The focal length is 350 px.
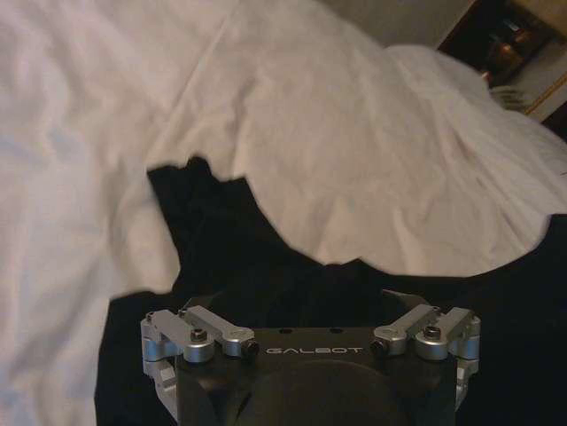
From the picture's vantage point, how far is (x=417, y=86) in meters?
1.265

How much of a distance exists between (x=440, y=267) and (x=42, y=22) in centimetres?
67.3

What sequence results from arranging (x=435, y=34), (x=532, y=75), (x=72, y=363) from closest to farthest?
(x=72, y=363), (x=532, y=75), (x=435, y=34)

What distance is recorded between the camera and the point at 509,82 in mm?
2355

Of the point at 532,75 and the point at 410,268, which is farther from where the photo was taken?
the point at 532,75

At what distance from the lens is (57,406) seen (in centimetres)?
21.0

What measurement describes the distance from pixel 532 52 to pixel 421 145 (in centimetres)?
214.8

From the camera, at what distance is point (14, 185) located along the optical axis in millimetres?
308

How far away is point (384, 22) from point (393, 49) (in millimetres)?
1959

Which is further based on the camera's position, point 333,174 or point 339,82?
point 339,82

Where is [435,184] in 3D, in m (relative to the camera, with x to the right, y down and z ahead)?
(0.330, -0.074, 0.760)

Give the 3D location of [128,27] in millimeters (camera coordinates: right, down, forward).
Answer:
(-245, -301, 546)

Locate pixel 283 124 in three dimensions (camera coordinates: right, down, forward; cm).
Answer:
(-0.2, -16.0, 60.2)

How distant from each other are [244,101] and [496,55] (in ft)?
7.461

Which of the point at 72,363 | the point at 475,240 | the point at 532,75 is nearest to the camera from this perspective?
the point at 72,363

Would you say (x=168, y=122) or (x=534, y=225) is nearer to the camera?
(x=168, y=122)

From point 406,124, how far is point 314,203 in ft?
1.704

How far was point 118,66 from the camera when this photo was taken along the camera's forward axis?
473 millimetres

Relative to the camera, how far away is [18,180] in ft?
1.022

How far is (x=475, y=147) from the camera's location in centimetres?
99.8

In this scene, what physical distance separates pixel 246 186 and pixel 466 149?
0.855 m

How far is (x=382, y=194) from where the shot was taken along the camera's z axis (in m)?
0.625

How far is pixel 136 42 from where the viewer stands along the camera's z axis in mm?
528
